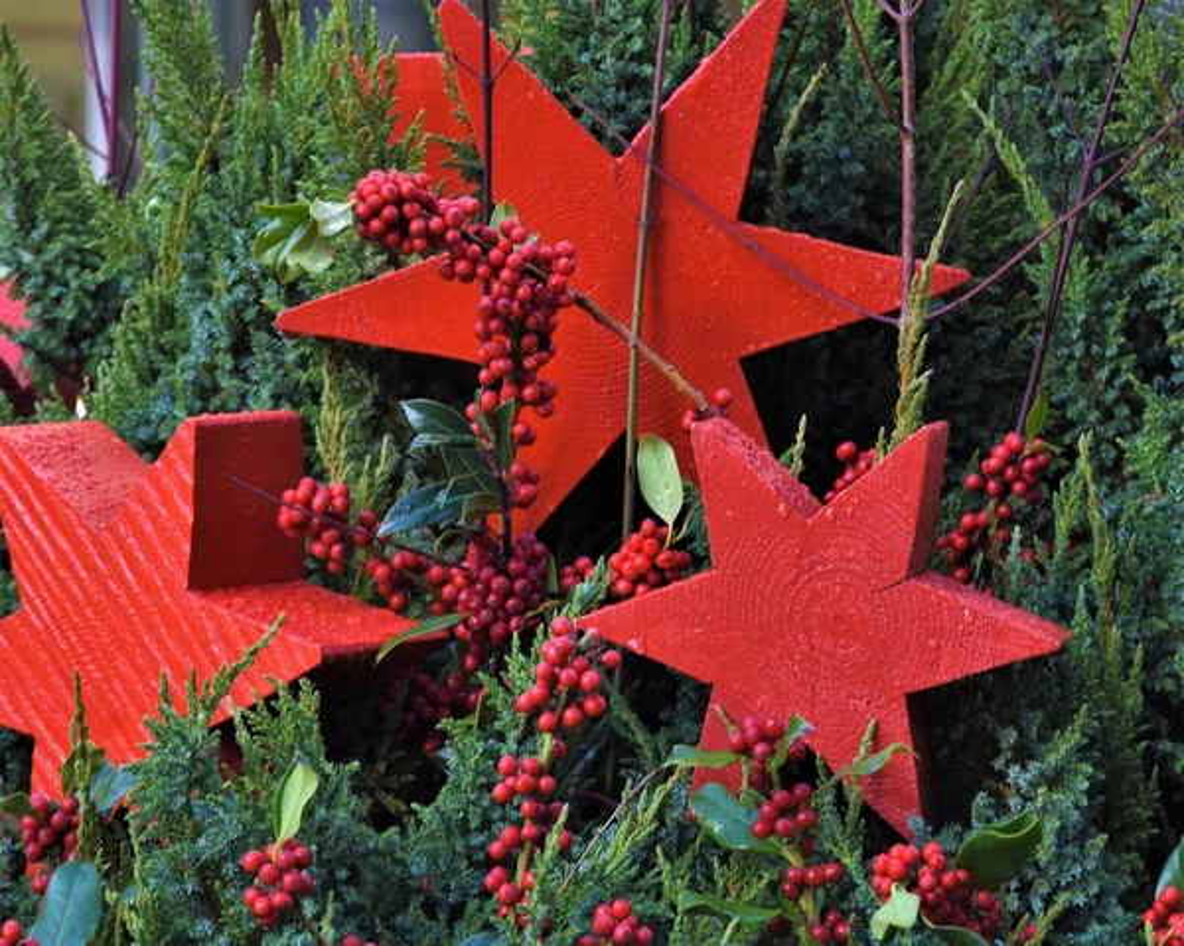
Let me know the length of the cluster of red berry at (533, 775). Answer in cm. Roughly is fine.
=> 12 centimetres.
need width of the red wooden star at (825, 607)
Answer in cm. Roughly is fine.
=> 18 centimetres.
